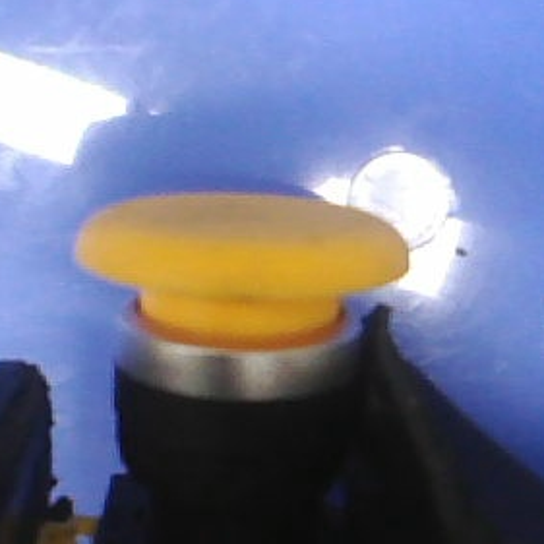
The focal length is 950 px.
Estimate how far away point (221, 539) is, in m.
0.107
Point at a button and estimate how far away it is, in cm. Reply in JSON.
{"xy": [239, 295], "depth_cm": 10.8}
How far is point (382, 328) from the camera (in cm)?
12.6
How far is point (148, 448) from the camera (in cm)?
10.9
